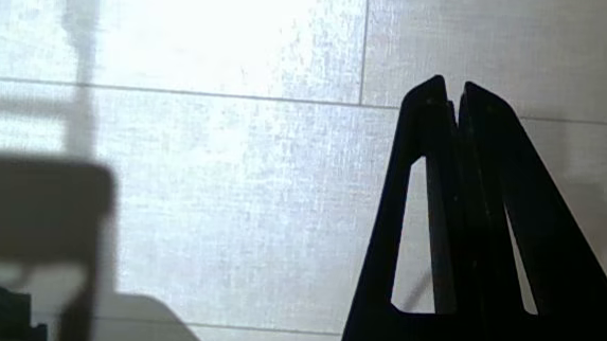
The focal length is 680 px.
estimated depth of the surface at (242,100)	0.599m
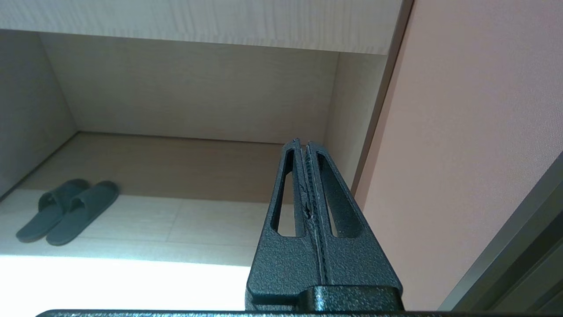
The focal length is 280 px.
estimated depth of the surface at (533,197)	0.236m
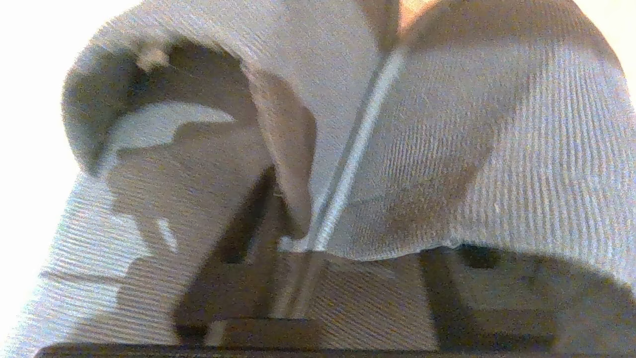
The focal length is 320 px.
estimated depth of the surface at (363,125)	0.142m
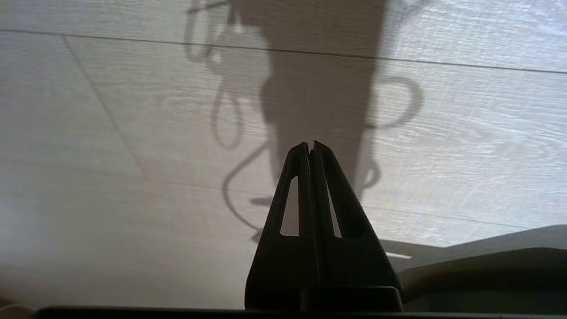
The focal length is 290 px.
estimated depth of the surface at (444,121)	0.242m
